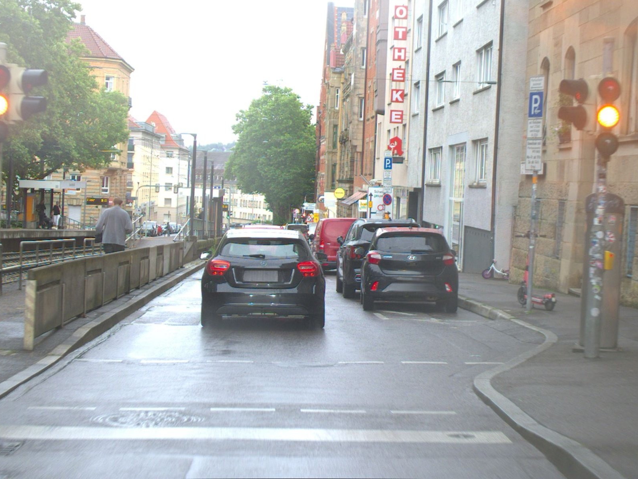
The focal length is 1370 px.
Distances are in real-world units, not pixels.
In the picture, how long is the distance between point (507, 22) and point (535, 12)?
2.04 metres

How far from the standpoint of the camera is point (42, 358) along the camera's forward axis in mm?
13053

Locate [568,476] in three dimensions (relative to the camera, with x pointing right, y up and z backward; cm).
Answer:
(140, -132, -768)

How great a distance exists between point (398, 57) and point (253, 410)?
2353 inches

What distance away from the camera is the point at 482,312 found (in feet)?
75.5

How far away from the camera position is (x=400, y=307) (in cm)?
2381

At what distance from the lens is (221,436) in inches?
348

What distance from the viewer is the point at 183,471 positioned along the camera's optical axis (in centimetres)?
763

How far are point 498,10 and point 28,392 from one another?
102 ft

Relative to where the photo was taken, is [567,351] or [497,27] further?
[497,27]

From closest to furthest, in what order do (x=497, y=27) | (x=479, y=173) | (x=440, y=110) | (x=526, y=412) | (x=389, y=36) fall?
(x=526, y=412) < (x=497, y=27) < (x=479, y=173) < (x=440, y=110) < (x=389, y=36)

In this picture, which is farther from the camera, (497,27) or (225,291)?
(497,27)

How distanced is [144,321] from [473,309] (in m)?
6.84

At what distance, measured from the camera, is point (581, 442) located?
8189 mm

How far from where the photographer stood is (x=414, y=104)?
61325 mm

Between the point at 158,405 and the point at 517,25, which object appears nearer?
the point at 158,405

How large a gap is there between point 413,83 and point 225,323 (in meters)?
45.2

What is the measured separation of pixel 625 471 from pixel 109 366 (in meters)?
7.08

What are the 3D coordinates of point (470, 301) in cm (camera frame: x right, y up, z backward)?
(288, -117, -2596)

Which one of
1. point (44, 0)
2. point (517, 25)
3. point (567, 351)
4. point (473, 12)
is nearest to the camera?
point (567, 351)

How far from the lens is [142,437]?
340 inches

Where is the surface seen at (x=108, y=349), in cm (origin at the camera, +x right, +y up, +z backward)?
(-231, -120, -1498)

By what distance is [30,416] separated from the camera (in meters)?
9.38
